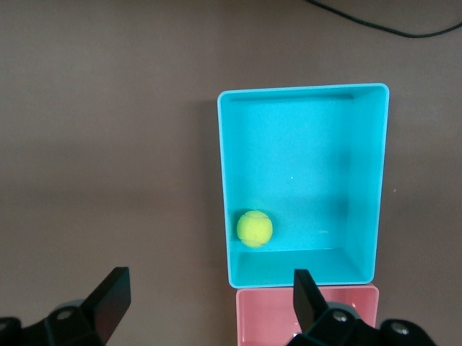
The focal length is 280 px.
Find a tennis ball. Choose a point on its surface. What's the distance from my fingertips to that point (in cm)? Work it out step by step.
Where the fingertips would meet: pixel (214, 275), depth ≈ 16.4 cm
Tennis ball: pixel (254, 228), depth ≈ 48.8 cm
Ahead = object depth − fingertip depth = 48.8 − 16.4 = 32.4 cm
Right of the fingertips ≈ 4.8 cm
Down from the fingertips ≈ 3.5 cm
Distance = √(ahead² + right² + down²) = √(32.4² + 4.8² + 3.5²) = 32.9 cm
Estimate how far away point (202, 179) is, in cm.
52.5
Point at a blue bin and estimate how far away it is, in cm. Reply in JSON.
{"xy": [365, 187], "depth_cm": 45.7}
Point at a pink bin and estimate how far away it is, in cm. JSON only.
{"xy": [253, 310], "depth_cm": 59.2}
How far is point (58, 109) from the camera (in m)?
0.496
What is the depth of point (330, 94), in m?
0.466
